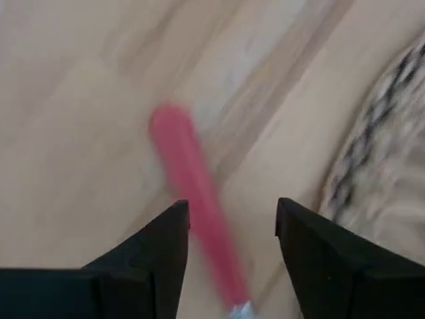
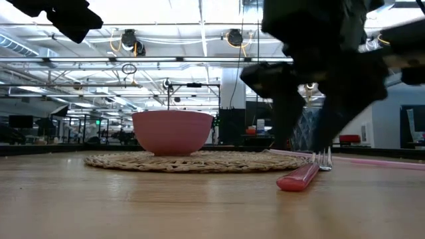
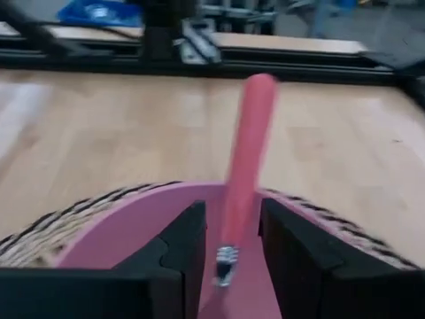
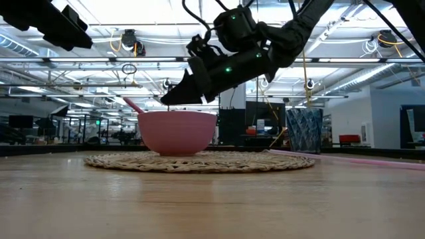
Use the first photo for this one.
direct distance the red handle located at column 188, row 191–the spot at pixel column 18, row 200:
7.9 cm
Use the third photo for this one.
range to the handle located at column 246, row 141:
16.1 cm
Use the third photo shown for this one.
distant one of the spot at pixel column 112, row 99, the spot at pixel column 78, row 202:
the spot at pixel column 112, row 99
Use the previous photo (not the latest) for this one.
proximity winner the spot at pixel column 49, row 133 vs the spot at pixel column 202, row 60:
the spot at pixel column 49, row 133
